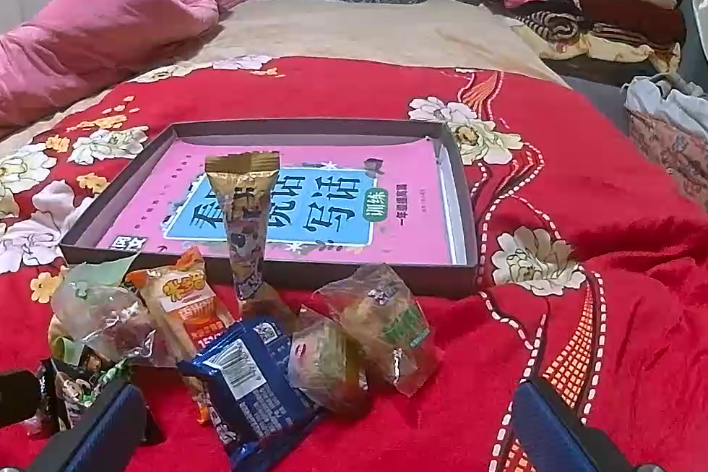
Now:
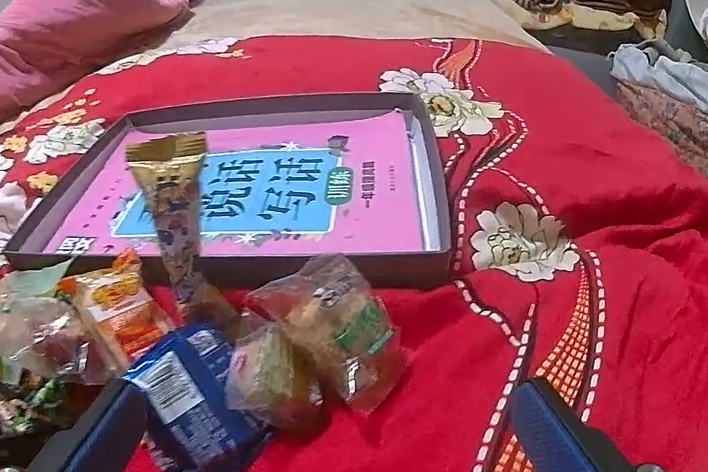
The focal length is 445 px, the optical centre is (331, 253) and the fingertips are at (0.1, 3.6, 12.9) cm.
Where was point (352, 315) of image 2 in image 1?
[398, 314]
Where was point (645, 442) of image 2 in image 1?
[637, 443]
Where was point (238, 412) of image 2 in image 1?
[298, 392]
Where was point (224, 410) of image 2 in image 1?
[285, 391]
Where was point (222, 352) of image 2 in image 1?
[281, 342]
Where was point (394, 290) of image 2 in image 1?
[428, 297]
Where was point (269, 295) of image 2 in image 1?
[331, 294]
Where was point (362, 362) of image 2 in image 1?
[405, 353]
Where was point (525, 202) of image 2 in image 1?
[540, 227]
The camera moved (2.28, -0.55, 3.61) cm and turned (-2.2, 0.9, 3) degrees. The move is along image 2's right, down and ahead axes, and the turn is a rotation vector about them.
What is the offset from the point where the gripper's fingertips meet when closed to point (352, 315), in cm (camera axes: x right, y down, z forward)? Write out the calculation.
Same point in image 1: (398, 314)
Lens distortion: small
Without the rotation = (398, 314) rotated by (2.2, -0.9, -3) degrees = (393, 293)
Disparity in x = 393 - 352 = 41 px
Pixels from centre = 393 - 331 = 62 px
Depth = (focal length * move right - pixels from centre * move ahead) / disparity = (445 * 2.28 - 62 * 3.61) / 41 = (1014.6 - 223.82) / 41 = 790.78 / 41 = 19.3 cm
Right of the camera = (x - centre x) * depth / focal length = (352 - 331) * 19.3 / 445 = 0.9 cm
Down from the camera = (y - centre y) * depth / focal length = (315 - 253) * 19.3 / 445 = 2.7 cm
Offset = (right, down, depth) - fingertips = (0.9, 2.7, 19.3) - (0.1, 3.6, 12.9) = (0.8, -0.9, 6.4) cm
If I closed now, would that point be between the fingertips? no
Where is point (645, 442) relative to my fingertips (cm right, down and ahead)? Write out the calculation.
Same point in image 1: (637, 443)
Lens distortion: too large to triangulate
Estimated depth ≈ 16.1 cm
Right of the camera ≈ 15.2 cm
Down from the camera ≈ 9.2 cm
Offset = (right, down, depth) - fingertips = (15.2, 9.2, 16.1) - (0.1, 3.6, 12.9) = (15.1, 5.6, 3.2) cm
If I closed now, would that point be between the fingertips? no
